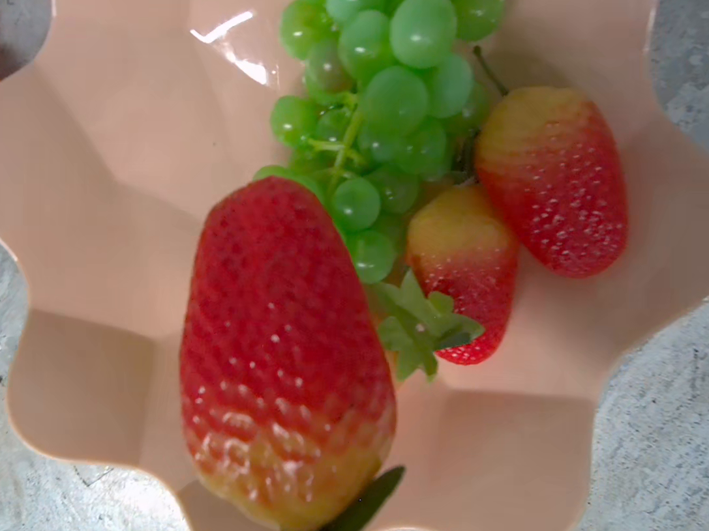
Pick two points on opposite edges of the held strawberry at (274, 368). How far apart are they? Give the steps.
True size ≈ 6.0 cm
Edges: (220, 202), (326, 524)
Apparent size = sqrt((326 - 220)^2 + (524 - 202)^2) = 339 px
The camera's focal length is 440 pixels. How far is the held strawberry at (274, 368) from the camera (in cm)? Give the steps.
Depth = focal length * true size / apparent size = 440 * 6.0 / 339 = 7.8 cm
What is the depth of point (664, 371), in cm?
19.0
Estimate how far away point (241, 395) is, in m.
0.074
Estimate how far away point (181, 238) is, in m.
0.202
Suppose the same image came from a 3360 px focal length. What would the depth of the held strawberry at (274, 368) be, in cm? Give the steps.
Depth = focal length * true size / apparent size = 3360 * 6.0 / 339 = 59.5 cm
